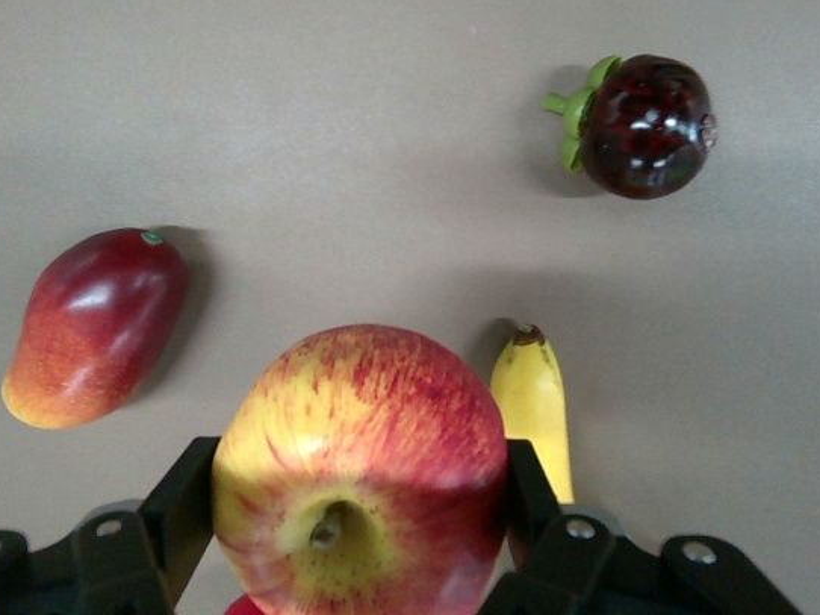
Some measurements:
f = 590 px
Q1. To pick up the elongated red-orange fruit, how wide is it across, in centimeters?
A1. 6.4 cm

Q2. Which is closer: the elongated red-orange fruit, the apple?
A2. The apple

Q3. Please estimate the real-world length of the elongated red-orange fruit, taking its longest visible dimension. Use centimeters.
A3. 11.1 cm

